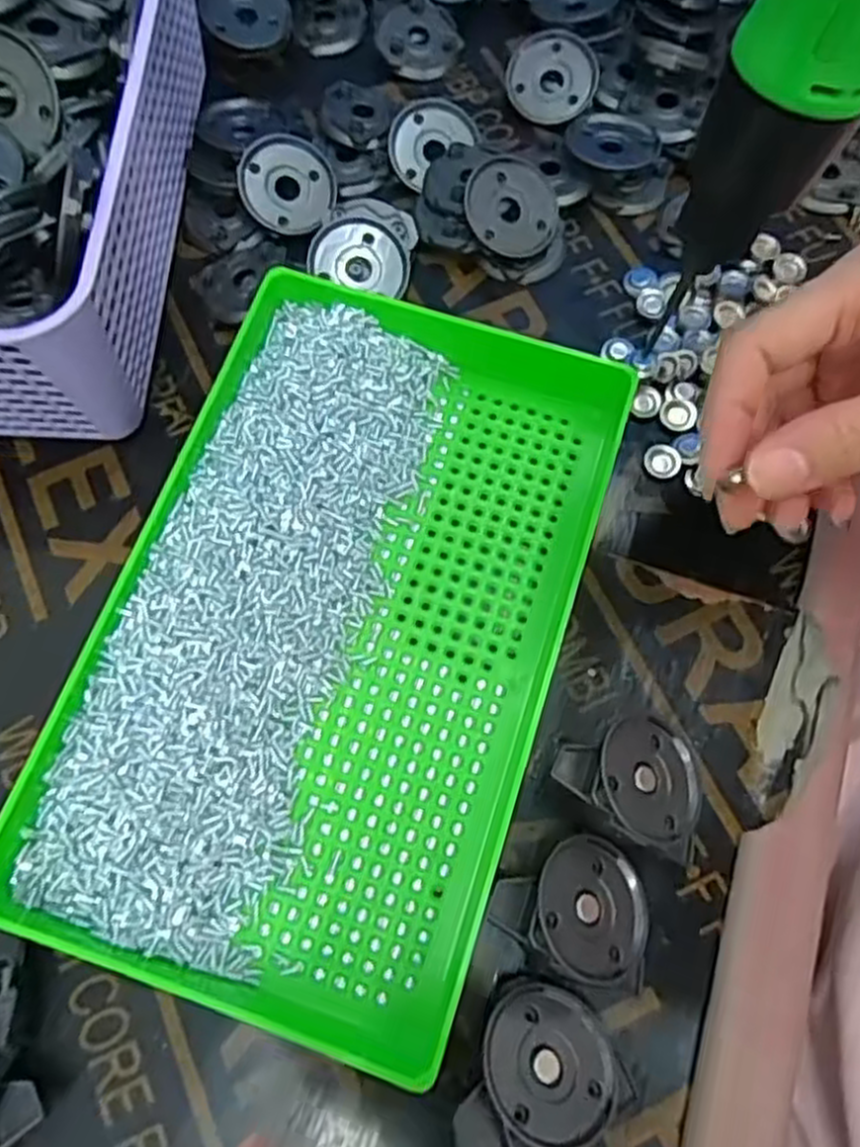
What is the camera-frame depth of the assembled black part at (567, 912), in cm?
25.1
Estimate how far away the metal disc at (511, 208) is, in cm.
34.0
